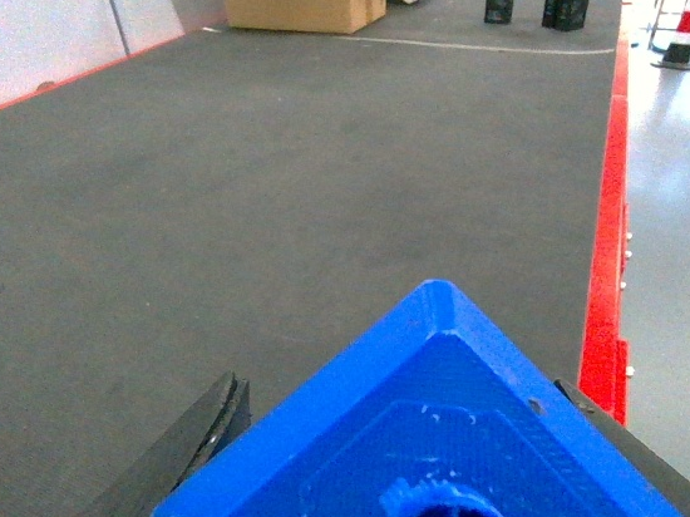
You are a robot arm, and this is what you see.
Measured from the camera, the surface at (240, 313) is 54.9cm away.
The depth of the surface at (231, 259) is 63.5cm.
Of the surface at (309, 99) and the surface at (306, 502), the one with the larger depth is the surface at (309, 99).
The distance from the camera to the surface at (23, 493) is 39.5cm.
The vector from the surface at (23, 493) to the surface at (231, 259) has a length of 32.1cm.
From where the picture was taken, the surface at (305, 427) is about 6.1cm away.
